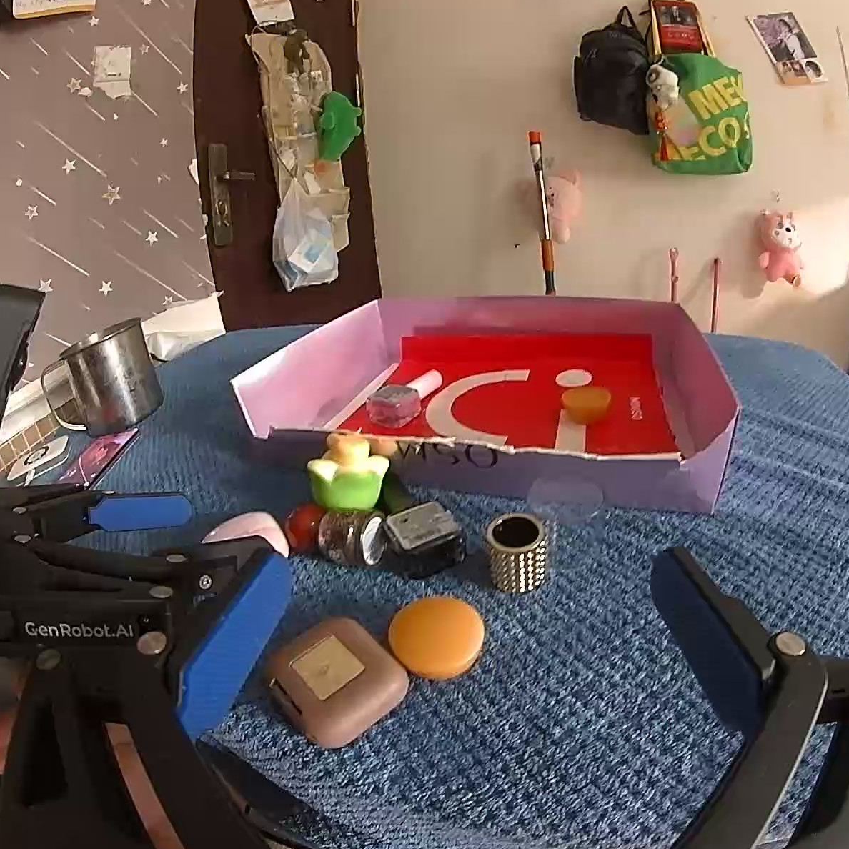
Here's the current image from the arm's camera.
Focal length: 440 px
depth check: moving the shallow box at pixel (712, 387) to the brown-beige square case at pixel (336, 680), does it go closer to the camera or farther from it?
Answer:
Closer
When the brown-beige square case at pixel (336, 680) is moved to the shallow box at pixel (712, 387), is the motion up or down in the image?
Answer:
Up
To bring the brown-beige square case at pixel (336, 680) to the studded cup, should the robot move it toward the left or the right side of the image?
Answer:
Right
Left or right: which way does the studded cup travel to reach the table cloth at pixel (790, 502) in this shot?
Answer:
Right
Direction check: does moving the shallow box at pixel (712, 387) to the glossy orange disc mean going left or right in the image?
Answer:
Left
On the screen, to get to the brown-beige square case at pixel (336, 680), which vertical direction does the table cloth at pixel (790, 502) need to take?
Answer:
Down
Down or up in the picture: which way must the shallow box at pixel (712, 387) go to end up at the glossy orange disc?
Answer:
Down
